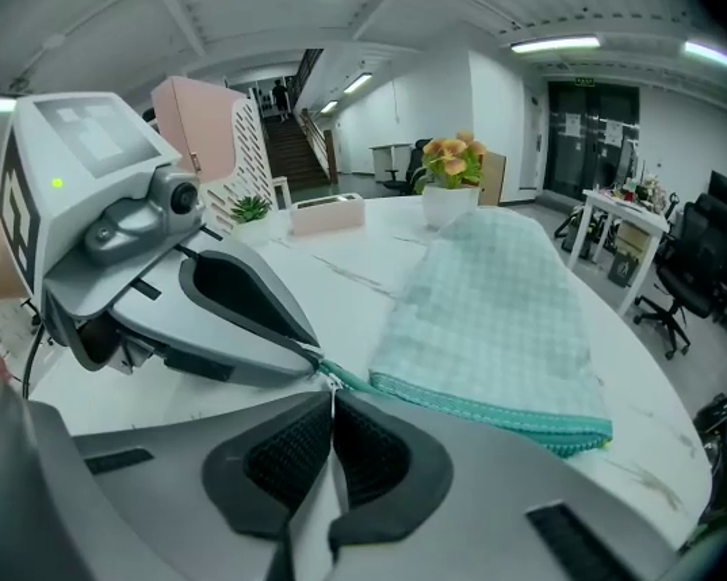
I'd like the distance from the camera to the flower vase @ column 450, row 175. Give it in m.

About 0.258 m

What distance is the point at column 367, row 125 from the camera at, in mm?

About 3824 mm

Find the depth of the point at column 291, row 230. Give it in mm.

About 385 mm

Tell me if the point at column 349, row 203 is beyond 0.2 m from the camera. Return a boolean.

True

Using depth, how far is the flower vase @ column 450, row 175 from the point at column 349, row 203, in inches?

About 6.8 in

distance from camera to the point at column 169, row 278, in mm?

About 70 mm

